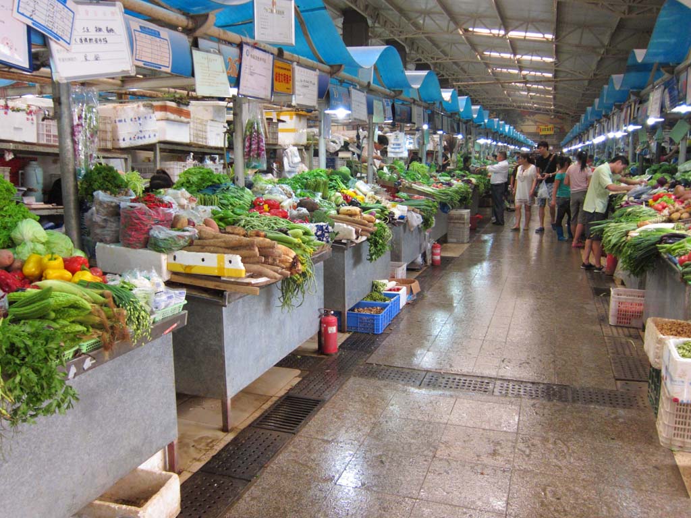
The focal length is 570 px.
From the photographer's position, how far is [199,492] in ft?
10.5

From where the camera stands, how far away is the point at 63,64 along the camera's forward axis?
3203 mm

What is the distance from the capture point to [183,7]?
4340mm

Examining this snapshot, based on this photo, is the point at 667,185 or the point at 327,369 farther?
the point at 667,185

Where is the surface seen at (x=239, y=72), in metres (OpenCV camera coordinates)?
(-0.93, -1.64, 4.99)

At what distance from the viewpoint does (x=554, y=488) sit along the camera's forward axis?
320 centimetres

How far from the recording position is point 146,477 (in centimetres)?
301

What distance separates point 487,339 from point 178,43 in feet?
13.1

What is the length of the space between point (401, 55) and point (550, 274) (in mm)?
12578

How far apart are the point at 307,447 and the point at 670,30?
25.0ft

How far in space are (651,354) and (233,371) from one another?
9.74 ft

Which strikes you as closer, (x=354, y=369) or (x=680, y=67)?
(x=354, y=369)

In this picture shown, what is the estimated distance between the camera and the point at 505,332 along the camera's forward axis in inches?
238

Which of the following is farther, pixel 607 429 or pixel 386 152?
pixel 386 152

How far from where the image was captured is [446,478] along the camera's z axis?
130 inches

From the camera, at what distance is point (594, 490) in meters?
3.18

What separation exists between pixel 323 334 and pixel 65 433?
3022 mm

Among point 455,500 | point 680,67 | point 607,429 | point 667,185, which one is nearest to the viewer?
point 455,500

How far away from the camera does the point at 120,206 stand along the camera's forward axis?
3.84 m

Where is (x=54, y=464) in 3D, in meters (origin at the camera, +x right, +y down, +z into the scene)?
(-1.27, 0.89, 2.46)

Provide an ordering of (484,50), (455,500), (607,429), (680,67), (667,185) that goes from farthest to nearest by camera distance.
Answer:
(484,50), (667,185), (680,67), (607,429), (455,500)

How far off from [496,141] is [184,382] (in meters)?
25.6

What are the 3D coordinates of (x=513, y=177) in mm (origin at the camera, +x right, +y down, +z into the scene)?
(4983, -2407, 16766)
